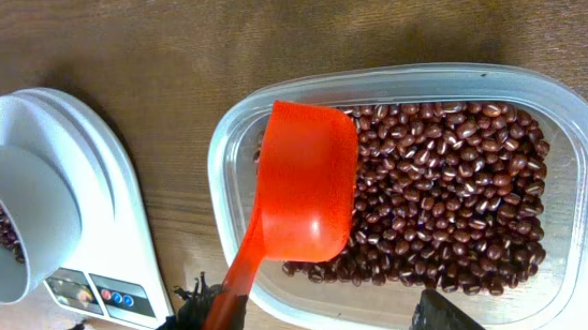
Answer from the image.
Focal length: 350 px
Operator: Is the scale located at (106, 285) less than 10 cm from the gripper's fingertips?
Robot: No.
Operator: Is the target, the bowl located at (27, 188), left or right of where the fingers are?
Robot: Aligning the TCP with the bowl located at (27, 188) requires a shift to the left.
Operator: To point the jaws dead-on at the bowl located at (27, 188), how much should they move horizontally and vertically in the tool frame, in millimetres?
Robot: The in-plane displacement from the gripper axis to the bowl located at (27, 188) amounts to 199 mm to the left and 30 mm down.
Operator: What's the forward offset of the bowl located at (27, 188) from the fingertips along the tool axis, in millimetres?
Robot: The along-axis distance from the fingertips to the bowl located at (27, 188) works out to 132 mm.
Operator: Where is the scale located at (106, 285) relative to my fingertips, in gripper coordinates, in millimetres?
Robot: Using the gripper's own axes, the move from the fingertips to the scale located at (106, 285) is 201 mm to the left, 149 mm down and 172 mm forward.
